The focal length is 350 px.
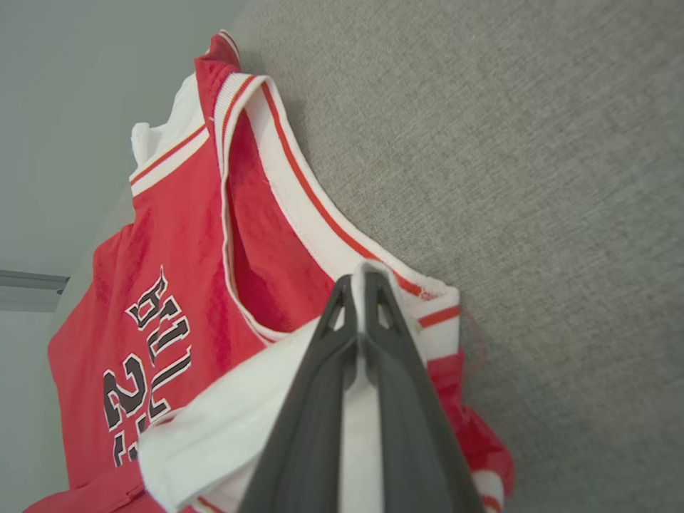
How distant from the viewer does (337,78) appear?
17.3 centimetres

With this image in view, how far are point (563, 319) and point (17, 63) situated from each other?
0.820 metres

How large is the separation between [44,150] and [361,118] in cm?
82.8

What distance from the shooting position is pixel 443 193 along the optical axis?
12.6cm

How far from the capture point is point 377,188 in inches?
5.69

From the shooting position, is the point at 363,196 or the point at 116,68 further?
the point at 116,68

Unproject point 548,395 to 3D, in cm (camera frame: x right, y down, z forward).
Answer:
(5.9, 4.0, 9.9)

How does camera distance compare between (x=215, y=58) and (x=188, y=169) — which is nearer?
(x=215, y=58)

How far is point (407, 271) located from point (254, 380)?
0.215 ft

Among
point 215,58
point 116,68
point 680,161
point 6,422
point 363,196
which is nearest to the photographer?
point 680,161

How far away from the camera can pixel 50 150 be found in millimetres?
700

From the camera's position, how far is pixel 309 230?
160mm

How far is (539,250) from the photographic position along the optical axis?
0.105 m

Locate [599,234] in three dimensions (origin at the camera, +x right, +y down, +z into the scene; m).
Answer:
(0.072, -0.006, 0.096)

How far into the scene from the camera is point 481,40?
0.127 metres

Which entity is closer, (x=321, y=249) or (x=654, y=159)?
(x=654, y=159)

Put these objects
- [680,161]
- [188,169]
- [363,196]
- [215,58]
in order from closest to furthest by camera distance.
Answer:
[680,161] → [363,196] → [215,58] → [188,169]

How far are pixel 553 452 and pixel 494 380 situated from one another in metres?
0.024

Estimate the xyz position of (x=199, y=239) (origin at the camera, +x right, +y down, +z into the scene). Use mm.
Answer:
(-86, -10, 212)

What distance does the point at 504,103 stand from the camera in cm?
11.7

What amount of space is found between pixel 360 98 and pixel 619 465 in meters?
0.159

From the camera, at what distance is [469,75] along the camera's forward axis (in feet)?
0.419
